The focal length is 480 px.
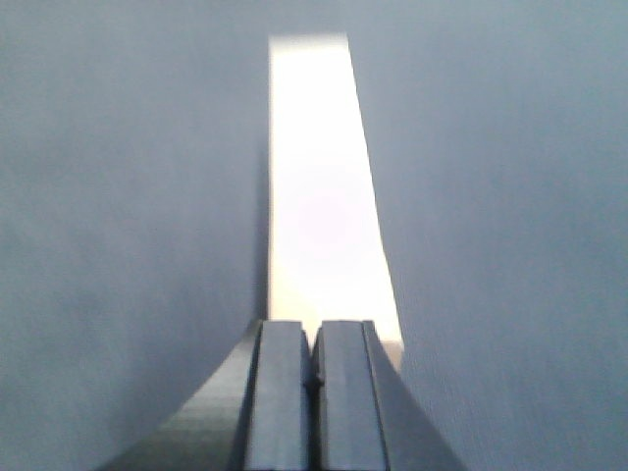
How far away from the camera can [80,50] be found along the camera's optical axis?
0.62 metres

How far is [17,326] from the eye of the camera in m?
0.36

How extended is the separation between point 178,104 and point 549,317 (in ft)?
1.39

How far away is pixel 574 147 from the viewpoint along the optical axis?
518mm

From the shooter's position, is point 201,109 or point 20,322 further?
point 201,109

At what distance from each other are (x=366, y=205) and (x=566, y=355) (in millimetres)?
246

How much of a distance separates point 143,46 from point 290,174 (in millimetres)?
497

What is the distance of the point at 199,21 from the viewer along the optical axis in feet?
2.22

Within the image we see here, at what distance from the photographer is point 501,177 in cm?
48.3

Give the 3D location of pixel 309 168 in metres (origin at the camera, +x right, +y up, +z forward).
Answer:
(0.003, 0.021, 0.222)

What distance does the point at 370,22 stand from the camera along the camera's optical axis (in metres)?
0.69

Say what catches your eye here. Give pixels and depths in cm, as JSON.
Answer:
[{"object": "bright strip", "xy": [320, 196], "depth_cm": 21.1}]

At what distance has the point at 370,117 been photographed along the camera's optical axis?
0.54 m

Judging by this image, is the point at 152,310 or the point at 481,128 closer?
the point at 152,310

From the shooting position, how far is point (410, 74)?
1.986 ft

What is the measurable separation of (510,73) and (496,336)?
1.263 feet

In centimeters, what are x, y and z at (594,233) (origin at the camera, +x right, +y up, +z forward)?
(25.9, -1.7, 43.6)

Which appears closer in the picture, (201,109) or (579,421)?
(579,421)
